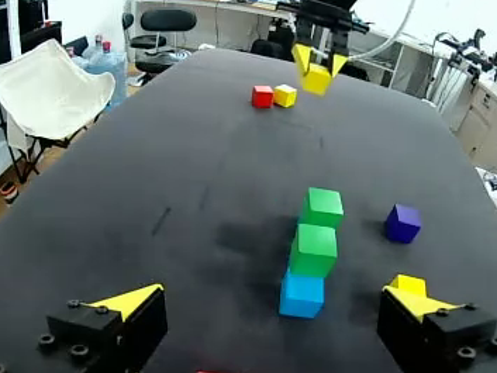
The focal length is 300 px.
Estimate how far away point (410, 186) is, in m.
0.42
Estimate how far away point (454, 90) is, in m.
2.08
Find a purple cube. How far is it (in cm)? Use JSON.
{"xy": [403, 224], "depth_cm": 30.6}
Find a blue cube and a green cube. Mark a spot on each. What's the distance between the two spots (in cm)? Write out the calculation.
Blue cube: pixel (303, 292), depth ≈ 22.0 cm
Green cube: pixel (311, 259), depth ≈ 21.8 cm
Difference across the image ≈ 2.8 cm
Depth difference = 22.0 - 21.8 = 0.2 cm
Total distance = sqrt(difference across the image^2 + depth difference^2) = sqrt(2.8^2 + 0.2^2) = 2.8 cm
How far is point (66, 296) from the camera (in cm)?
19.8
